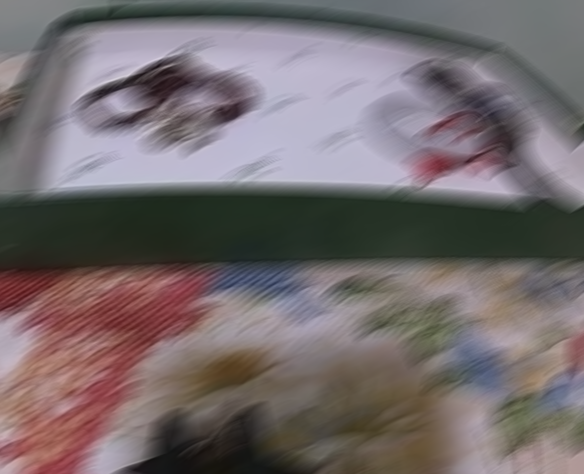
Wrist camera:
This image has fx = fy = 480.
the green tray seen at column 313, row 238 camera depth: 16.7 cm.
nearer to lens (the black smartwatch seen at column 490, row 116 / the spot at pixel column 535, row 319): The spot at pixel column 535, row 319.
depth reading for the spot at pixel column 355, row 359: 15.1 cm.
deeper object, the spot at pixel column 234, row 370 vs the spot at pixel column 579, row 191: The spot at pixel column 579, row 191.
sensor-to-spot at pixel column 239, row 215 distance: 15.2 cm.
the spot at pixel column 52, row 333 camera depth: 13.4 cm.
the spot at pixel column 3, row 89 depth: 25.2 cm.
